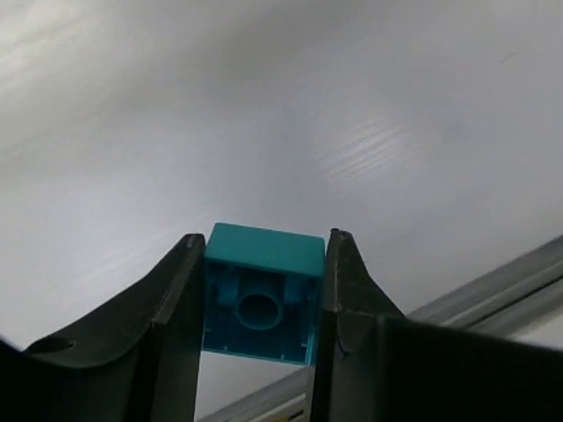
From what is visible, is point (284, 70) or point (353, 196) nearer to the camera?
point (284, 70)

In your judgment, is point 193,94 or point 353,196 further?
point 353,196

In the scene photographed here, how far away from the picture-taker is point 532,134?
0.273 metres

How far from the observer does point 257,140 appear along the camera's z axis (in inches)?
9.23

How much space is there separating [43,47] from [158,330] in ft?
0.522

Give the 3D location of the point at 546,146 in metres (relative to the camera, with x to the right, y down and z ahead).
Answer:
(0.138, -0.034, 0.278)

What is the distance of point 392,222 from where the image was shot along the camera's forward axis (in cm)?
26.9

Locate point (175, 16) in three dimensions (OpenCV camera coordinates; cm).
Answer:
(-4.3, -7.9, 20.7)

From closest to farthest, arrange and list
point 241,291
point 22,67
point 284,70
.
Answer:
point 241,291, point 22,67, point 284,70

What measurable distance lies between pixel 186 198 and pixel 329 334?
0.163 meters

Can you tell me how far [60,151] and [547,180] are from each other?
24.5 centimetres

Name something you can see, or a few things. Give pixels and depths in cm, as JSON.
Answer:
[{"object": "teal brick", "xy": [261, 293], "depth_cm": 12.7}]

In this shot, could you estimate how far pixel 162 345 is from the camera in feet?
0.282

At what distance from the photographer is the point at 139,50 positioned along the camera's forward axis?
208 mm

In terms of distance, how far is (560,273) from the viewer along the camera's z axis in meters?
0.312

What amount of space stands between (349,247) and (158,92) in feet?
0.411

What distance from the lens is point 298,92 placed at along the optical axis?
0.761 feet

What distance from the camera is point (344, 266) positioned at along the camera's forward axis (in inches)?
4.51
